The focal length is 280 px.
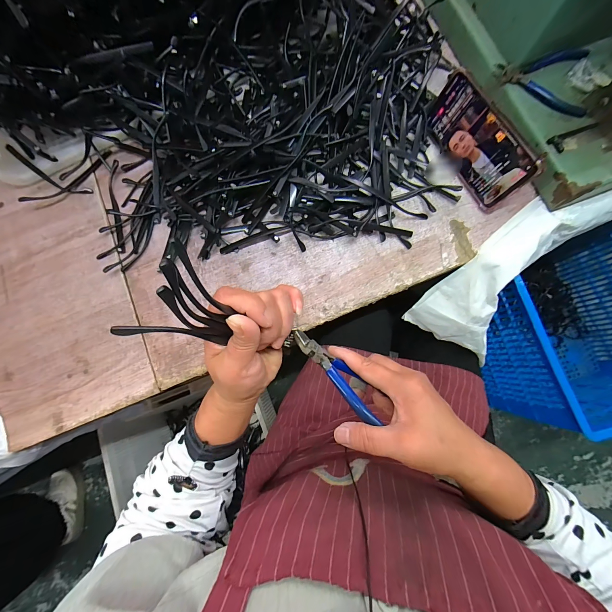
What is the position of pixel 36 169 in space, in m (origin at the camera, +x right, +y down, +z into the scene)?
(-0.388, -0.197, 0.402)

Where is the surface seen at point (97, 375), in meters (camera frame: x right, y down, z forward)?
(-0.272, 0.090, 0.364)

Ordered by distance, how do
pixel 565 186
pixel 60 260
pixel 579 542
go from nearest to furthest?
1. pixel 579 542
2. pixel 565 186
3. pixel 60 260

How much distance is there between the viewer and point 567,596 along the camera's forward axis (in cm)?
16.4

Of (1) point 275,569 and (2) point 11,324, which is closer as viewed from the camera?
(1) point 275,569

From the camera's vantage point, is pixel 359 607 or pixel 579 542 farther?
pixel 579 542

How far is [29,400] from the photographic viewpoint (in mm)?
360

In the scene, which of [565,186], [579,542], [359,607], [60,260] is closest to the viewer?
[359,607]

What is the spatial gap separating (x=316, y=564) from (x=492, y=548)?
122 millimetres

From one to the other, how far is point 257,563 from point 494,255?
1.368ft

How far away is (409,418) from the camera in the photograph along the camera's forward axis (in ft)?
0.692

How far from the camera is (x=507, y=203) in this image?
387 millimetres

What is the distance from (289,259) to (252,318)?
203 mm

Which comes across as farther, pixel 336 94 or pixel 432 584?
pixel 336 94

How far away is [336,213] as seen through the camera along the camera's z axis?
387 millimetres

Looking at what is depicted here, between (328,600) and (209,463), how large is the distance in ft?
0.456

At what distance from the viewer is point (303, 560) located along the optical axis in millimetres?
182

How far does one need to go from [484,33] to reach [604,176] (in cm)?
25.9

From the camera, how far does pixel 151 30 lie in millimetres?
359

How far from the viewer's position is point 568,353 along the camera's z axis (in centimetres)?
104.2

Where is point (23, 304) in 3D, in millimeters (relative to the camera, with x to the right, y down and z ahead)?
(-393, -2, 388)

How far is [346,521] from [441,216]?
0.370 metres

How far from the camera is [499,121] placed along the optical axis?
33.0 cm
